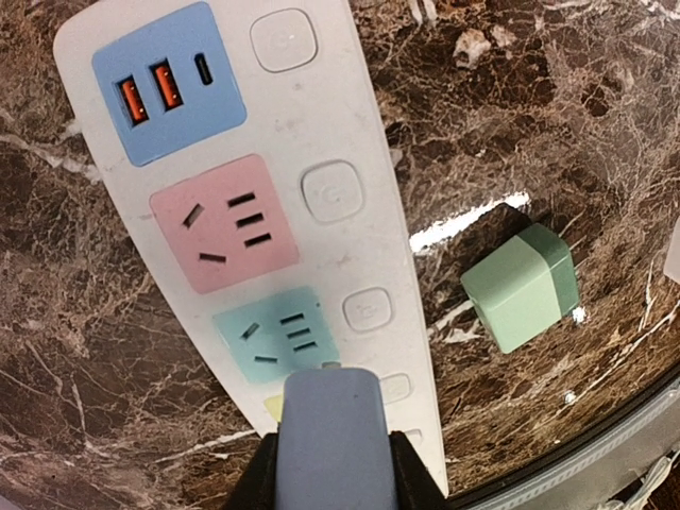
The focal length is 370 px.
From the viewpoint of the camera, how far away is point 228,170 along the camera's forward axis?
0.090 m

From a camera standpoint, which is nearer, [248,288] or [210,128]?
[210,128]

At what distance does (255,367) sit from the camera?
12.1 cm

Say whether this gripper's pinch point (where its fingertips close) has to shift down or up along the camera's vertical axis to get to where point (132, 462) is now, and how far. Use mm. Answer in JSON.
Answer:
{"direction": "down", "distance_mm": 80}

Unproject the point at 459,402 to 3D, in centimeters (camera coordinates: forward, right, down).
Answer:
(19.7, 7.7, 8.7)

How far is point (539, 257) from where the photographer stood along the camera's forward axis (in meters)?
0.128

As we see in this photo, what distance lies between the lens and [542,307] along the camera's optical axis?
13.5 cm

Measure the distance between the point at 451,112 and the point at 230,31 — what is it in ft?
0.270

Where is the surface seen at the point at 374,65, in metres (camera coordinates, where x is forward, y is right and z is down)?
(0.110, 0.015, -0.063)

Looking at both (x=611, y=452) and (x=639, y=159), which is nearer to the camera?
(x=639, y=159)

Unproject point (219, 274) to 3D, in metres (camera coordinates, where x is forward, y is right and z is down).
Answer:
(0.103, -0.032, 0.005)

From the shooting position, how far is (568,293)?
0.134 m

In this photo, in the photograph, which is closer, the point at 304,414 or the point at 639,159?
the point at 304,414

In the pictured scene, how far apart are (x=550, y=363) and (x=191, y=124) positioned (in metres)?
0.234

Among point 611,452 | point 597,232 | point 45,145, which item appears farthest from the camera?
point 611,452

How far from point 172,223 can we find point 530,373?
0.707ft

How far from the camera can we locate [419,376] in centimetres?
13.5

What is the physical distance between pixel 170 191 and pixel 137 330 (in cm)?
8.4

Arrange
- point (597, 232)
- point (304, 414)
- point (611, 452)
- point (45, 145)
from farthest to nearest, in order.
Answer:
point (611, 452)
point (597, 232)
point (45, 145)
point (304, 414)

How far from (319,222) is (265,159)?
0.074 feet

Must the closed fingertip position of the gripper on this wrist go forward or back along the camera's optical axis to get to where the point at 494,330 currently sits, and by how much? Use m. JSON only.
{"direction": "forward", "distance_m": 0.047}

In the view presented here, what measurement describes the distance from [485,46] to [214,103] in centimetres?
9.8

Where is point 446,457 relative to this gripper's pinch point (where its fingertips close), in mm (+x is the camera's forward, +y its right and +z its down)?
(135, 81, 91)

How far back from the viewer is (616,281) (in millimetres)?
177

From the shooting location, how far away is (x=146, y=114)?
80 millimetres

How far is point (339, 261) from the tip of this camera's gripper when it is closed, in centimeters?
5.4

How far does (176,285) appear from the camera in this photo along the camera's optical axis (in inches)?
4.03
